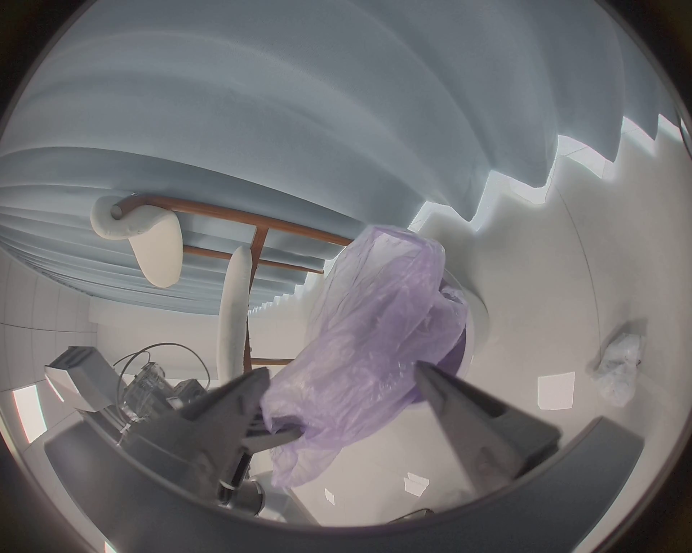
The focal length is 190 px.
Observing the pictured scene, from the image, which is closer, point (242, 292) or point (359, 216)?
point (242, 292)

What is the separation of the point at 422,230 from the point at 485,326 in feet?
1.02

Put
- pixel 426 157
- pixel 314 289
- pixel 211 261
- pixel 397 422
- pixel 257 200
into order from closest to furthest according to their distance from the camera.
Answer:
pixel 426 157 < pixel 257 200 < pixel 397 422 < pixel 211 261 < pixel 314 289

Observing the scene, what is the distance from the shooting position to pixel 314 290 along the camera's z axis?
0.96 m

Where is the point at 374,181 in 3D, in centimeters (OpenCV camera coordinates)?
(6.5, -21.5, 39.0)

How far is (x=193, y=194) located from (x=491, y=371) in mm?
756

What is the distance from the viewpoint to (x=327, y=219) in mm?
511

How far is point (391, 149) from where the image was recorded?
0.746 feet

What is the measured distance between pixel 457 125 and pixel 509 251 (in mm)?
279

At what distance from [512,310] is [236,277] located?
1.920 feet

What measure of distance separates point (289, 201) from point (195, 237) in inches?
14.31

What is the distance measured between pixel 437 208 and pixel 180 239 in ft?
2.51

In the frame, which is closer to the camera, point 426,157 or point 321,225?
point 426,157

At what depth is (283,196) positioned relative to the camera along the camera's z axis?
1.377 ft

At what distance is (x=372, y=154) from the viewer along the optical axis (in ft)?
1.06

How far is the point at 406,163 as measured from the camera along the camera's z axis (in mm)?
253

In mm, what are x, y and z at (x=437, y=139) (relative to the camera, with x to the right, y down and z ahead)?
(137, -205, 222)

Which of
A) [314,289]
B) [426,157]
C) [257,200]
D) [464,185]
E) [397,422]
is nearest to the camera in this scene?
[426,157]

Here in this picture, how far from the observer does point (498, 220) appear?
13.70 inches

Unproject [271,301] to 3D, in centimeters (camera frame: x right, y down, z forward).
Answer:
(-57.4, 18.5, 138.8)

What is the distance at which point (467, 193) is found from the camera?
31.5cm

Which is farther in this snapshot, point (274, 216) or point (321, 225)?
point (321, 225)

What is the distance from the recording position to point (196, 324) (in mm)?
2183
